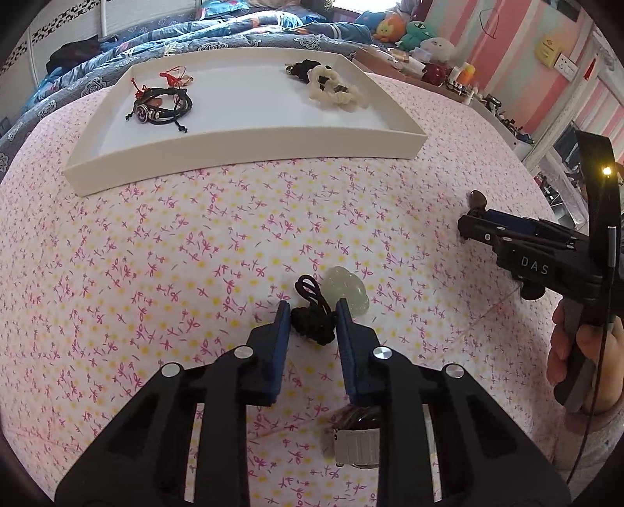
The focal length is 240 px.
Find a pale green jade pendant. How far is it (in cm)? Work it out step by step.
Location: (348, 289)
Opposite edges: (329, 268), (360, 316)
Span in pixels = sqrt((360 - 329)^2 + (316 - 268)^2) = 57 px
Physical span ≈ 3.5 cm
Depth = focal length * physical span / span in pixels = 240 * 3.5 / 57 = 14.7 cm
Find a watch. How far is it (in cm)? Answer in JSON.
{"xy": [357, 442], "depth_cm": 8.6}
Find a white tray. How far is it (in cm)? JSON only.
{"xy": [249, 154], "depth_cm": 17.0}
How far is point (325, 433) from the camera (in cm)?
10.1
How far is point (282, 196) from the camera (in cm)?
16.9
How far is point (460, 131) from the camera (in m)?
0.332
